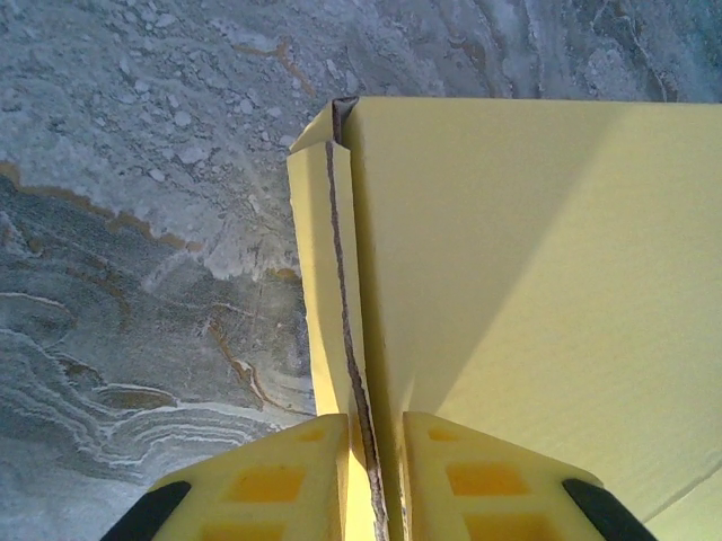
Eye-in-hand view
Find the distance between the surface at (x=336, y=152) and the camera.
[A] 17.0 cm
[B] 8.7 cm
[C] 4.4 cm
[B]

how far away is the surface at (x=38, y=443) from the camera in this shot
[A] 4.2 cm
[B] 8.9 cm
[B]

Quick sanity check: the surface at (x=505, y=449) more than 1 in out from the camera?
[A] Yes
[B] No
[A]

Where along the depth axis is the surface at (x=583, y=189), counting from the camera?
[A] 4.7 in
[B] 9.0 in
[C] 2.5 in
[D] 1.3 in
[A]

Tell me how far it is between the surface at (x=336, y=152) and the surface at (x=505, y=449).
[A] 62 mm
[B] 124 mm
[A]

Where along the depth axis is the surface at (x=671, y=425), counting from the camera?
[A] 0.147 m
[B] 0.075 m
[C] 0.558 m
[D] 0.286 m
[A]

